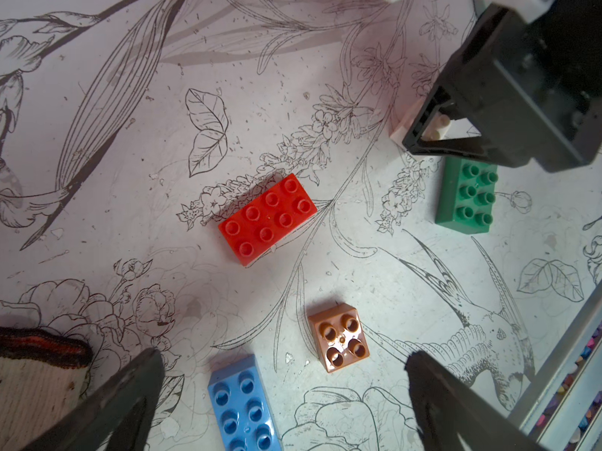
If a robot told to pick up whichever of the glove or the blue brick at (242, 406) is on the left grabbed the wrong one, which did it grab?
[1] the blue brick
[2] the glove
1
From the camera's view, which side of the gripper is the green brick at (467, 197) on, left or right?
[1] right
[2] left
1
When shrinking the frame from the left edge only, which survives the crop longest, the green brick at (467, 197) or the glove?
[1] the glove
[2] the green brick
2
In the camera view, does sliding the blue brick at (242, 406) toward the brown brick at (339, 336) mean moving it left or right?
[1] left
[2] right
2
